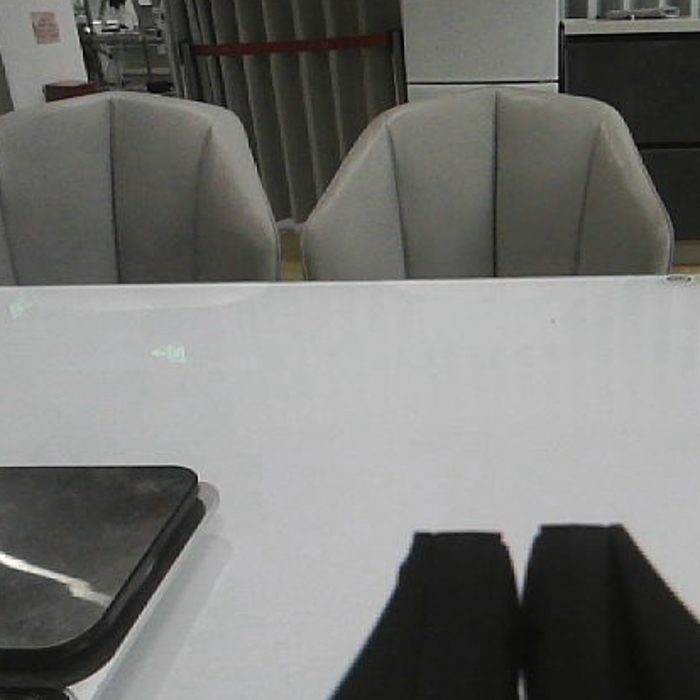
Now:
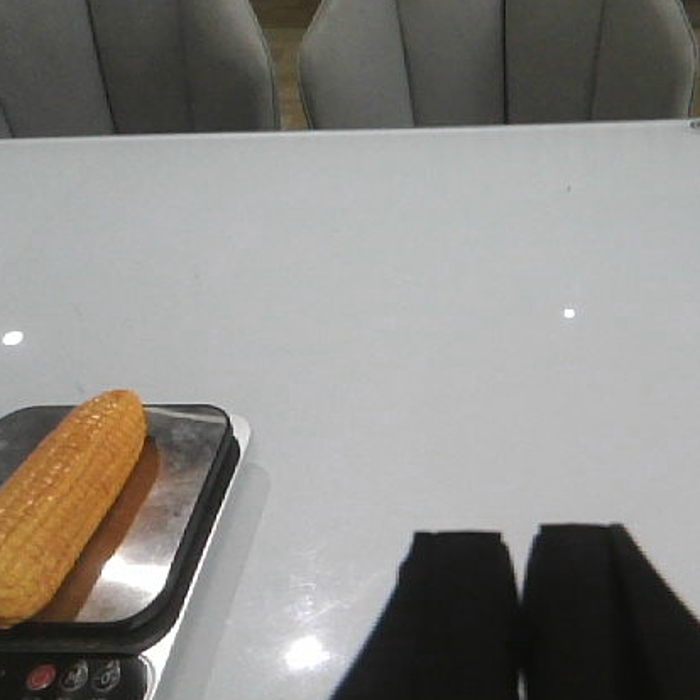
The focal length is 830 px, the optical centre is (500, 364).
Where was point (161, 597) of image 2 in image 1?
[97, 629]
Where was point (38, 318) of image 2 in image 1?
[14, 416]
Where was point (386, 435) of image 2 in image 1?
[359, 511]
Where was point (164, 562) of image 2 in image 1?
[106, 594]
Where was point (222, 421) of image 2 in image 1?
[189, 479]
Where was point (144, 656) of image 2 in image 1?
[69, 690]
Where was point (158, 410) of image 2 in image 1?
[123, 470]
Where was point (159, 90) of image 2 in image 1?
[169, 264]
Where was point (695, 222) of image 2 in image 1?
[675, 348]
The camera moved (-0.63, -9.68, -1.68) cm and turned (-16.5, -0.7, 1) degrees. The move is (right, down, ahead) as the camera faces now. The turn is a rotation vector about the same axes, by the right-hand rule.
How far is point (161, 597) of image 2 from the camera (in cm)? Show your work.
Same point in image 1: (97, 629)
Lens distortion: small
Corrected for the turn = (97, 629) rotated by (16.5, 0.7, -1) degrees = (131, 387)
Disparity in y = 387 - 597 = -210 px
Pixels from centre = 387 - 364 = 23 px
Depth = (focal length * move down - pixels from centre * move ahead) / disparity = (830 * (-9.68) - 23 * (-1.68)) / (-210) = (-8034.4 - (-38.64)) / (-210) = -7995.76 / (-210) = 38.1 cm
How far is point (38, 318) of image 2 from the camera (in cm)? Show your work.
Same point in image 1: (14, 416)
Lens distortion: small
Corrected for the turn = (14, 416) rotated by (16.5, 0.7, -1) degrees = (16, 183)
Disparity in y = 183 - 318 = -135 px
Pixels from centre = 183 - 364 = -181 px
Depth = (focal length * move down - pixels from centre * move ahead) / disparity = (830 * (-9.68) - (-181) * (-1.68)) / (-135) = (-8034.4 - 304.08) / (-135) = -8338.48 / (-135) = 61.8 cm
